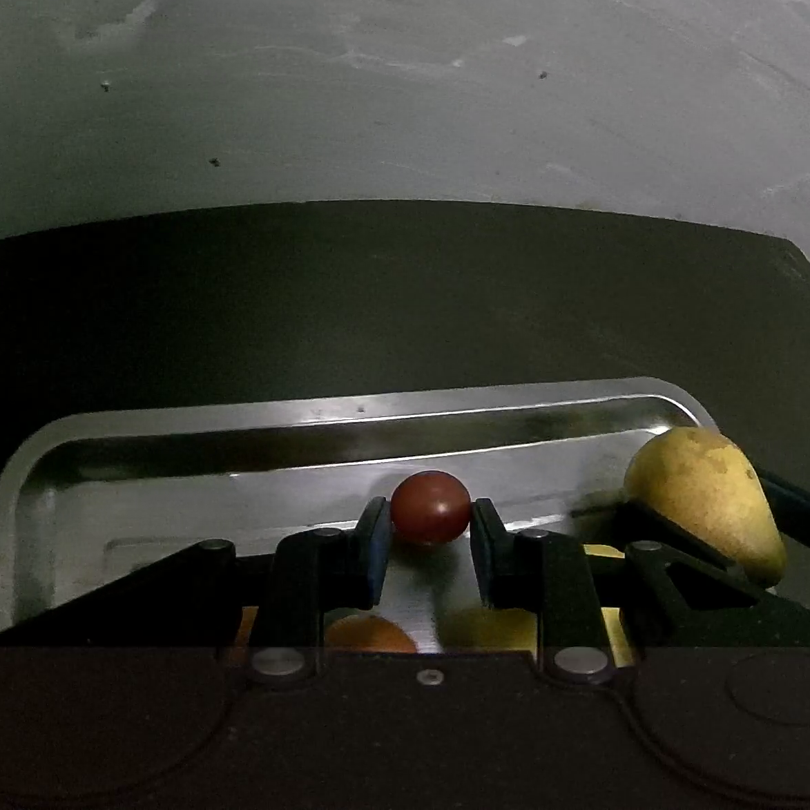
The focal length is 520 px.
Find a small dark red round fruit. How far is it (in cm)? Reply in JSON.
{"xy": [430, 508], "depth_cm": 14.5}
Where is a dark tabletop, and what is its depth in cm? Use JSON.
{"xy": [356, 300], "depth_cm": 21.0}
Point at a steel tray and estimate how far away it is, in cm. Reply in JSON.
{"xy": [21, 465], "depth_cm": 13.0}
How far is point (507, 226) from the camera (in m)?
0.257
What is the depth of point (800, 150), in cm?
27.2
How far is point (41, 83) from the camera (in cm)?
14.5
